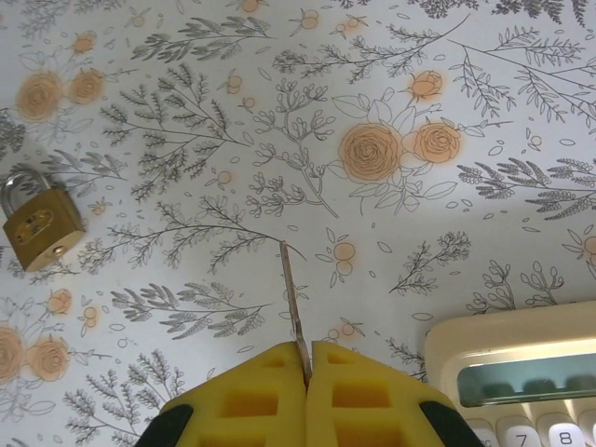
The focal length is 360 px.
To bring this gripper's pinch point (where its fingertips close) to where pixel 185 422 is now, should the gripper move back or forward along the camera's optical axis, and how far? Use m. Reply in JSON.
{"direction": "back", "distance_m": 0.035}

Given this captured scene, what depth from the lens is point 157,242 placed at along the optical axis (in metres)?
0.246

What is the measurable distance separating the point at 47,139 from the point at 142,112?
0.264 ft

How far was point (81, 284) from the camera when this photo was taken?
0.824 feet

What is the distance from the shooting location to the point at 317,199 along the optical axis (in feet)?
0.761

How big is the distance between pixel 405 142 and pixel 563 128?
0.092m

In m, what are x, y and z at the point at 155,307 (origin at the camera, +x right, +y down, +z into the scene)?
(-0.096, 0.056, 0.239)

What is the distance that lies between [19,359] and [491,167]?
13.30 inches

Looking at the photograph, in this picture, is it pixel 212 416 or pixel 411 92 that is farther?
pixel 411 92

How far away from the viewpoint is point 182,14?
0.272 meters

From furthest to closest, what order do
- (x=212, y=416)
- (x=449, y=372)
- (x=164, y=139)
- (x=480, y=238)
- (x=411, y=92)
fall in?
(x=164, y=139) > (x=411, y=92) > (x=480, y=238) > (x=449, y=372) > (x=212, y=416)

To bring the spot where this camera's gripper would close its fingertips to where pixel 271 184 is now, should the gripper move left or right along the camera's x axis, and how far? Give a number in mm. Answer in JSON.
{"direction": "left", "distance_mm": 20}

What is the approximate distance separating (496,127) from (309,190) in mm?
121

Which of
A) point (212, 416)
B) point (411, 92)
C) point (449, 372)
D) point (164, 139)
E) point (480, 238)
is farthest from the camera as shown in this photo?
point (164, 139)

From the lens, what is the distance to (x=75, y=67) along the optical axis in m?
0.281

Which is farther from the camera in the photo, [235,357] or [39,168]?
[39,168]

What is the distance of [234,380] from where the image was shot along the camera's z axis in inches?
2.81

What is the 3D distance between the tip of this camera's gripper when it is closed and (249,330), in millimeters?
141

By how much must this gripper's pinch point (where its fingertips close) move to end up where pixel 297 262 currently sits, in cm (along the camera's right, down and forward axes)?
(-0.3, -1.1, 13.5)

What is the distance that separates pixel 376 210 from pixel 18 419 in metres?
0.276

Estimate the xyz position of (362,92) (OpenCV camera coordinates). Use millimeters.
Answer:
(41, -86, 238)

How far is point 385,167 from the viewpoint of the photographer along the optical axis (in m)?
0.228

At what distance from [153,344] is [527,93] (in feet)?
0.930

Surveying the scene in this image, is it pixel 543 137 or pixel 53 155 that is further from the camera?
pixel 53 155

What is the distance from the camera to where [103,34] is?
281 mm

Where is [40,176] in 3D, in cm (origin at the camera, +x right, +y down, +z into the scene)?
(-19.6, -3.5, 27.1)

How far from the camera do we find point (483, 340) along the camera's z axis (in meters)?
0.182
